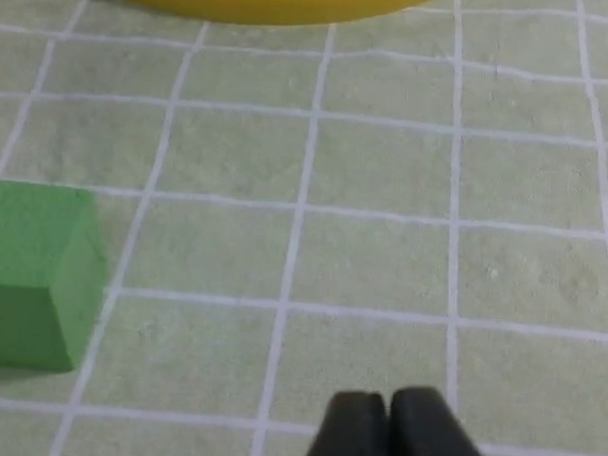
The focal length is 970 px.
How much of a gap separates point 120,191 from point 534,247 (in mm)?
130

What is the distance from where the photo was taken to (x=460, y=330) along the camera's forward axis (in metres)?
0.27

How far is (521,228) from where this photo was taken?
0.30 meters

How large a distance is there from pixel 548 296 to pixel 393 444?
188mm

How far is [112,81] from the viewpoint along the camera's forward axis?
0.34 meters

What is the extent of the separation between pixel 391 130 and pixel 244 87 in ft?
0.18

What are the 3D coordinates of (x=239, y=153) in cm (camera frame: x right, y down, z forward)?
(-2.1, -2.5, 31.9)

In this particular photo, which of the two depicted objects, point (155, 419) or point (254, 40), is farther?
point (254, 40)

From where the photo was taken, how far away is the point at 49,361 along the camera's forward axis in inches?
10.07

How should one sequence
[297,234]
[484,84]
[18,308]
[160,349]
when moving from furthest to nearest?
1. [484,84]
2. [297,234]
3. [160,349]
4. [18,308]

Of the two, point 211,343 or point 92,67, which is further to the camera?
point 92,67

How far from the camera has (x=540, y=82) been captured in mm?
348

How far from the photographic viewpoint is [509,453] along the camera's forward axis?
242 mm

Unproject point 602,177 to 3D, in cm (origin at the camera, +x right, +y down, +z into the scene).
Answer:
(9.7, -1.6, 31.3)

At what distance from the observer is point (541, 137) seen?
327mm

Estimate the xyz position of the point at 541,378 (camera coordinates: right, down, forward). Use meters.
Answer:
(0.063, 0.040, 0.258)

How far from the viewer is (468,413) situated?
0.820ft

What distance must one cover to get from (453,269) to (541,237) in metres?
0.03

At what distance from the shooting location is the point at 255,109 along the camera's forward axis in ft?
1.09

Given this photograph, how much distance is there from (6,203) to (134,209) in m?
0.05

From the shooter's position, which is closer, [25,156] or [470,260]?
[470,260]

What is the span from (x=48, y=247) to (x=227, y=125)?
0.329 feet

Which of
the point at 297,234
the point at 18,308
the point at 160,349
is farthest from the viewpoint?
the point at 297,234
